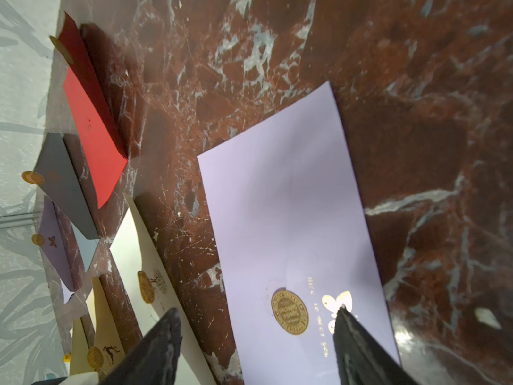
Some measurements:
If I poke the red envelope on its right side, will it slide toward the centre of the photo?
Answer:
no
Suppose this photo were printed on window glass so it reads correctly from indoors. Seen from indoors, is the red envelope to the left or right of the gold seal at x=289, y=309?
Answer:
left
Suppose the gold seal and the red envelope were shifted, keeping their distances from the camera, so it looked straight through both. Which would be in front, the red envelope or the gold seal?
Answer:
the gold seal
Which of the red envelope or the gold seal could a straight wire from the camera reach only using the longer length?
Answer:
the red envelope
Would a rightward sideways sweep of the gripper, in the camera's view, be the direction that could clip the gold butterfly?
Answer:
yes
